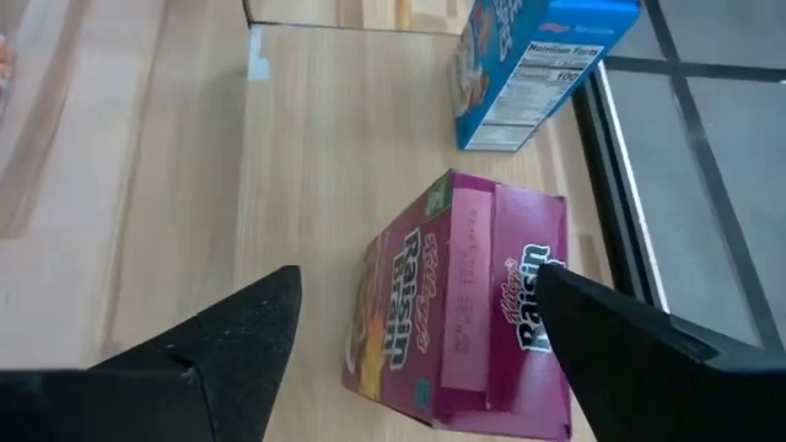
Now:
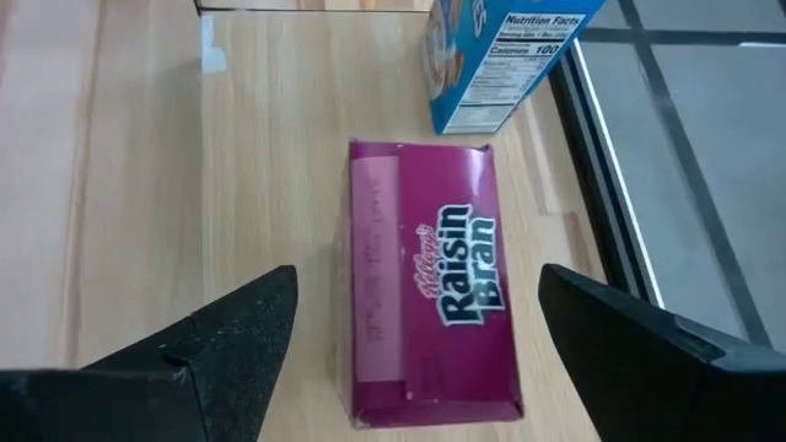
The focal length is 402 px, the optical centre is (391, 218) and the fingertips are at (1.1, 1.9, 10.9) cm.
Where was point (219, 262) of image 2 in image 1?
[249, 261]
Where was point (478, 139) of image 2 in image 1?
[498, 156]
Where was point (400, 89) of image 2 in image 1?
[428, 104]
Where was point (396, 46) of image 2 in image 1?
[427, 64]
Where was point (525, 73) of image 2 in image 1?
[545, 97]
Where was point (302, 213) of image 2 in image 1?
[329, 215]
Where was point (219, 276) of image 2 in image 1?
[248, 275]
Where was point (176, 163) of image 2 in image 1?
[216, 162]
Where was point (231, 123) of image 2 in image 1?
[270, 127]
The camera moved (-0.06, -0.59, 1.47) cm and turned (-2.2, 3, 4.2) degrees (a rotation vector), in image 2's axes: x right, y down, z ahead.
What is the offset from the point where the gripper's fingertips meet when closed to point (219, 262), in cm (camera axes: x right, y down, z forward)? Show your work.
Match in image 1: (249, 261)
Lens distortion: small
Without the rotation = (249, 261) rotated by (2.2, -3, -4.2) degrees = (229, 257)
Shift in x = 229 − 219 = 10 px
Pixels from centre = 229 − 391 = -162 px
Depth = (focal length × move right − pixels from centre × move ahead) / shift = (402 × (-0.06) − (-162) × 1.47) / 10 = (-24.12 − (-238.14)) / 10 = 214.02 / 10 = 21.4 cm
Right of the camera = (x − centre x) × depth / focal length = (219 − 391) × 21.4 / 402 = -9.2 cm
Down from the camera = (y − centre y) × depth / focal length = (262 − 218) × 21.4 / 402 = 2.3 cm
From the fingertips = (right, down, depth) − fingertips = (-9.2, 2.3, 21.4) − (1.1, 1.9, 10.9) = (-10.3, 0.4, 10.5) cm
Between the fingers? no
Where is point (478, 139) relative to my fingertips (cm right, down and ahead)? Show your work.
Match in image 1: (498, 156)
Lens distortion: small
Without the rotation = (498, 156) rotated by (2.2, -3, -4.2) degrees = (471, 134)
Shift in x = 471 − 478 = -7 px, too small to triangulate
Estimated depth ≈ 25.6 cm
Right of the camera = (x − centre x) × depth / focal length = (478 − 391) × 25.6 / 402 = 5.5 cm
Down from the camera = (y − centre y) × depth / focal length = (139 − 218) × 25.6 / 402 = -5.0 cm
From the fingertips = (right, down, depth) − fingertips = (5.5, -5.0, 25.6) − (1.1, 1.9, 10.9) = (4.4, -6.9, 14.7) cm
Between the fingers? no
